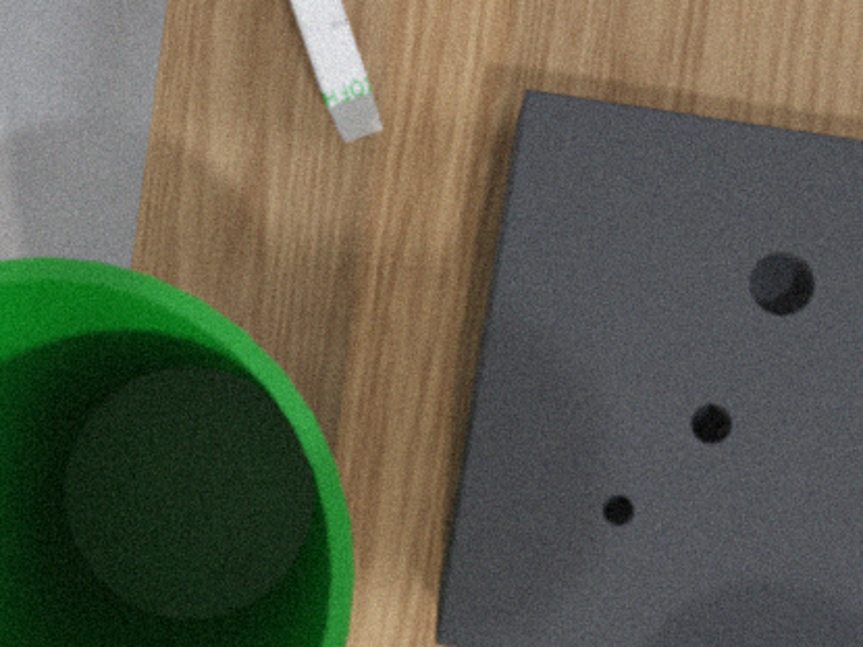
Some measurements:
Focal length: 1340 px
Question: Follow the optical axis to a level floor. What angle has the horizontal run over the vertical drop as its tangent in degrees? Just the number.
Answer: 2

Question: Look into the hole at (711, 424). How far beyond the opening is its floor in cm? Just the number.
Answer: 1.2

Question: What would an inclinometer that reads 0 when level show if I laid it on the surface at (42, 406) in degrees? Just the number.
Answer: 83

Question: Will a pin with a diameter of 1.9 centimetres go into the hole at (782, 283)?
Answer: No.

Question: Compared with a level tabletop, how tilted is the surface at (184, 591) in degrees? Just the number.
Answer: 0

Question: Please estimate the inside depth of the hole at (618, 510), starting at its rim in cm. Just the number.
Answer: 0.9

